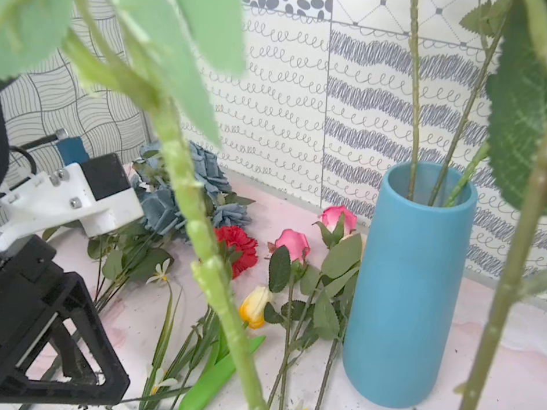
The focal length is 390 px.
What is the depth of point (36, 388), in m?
0.194
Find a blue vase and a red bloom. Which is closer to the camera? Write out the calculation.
Blue vase: at (406, 291), depth ~ 30.2 cm
Red bloom: at (237, 241), depth ~ 48.6 cm
Depths: 30.2 < 48.6
Closer to the camera: blue vase
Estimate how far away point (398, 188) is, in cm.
31.7
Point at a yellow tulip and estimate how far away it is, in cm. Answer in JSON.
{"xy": [256, 306], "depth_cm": 42.6}
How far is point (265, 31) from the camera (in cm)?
57.0
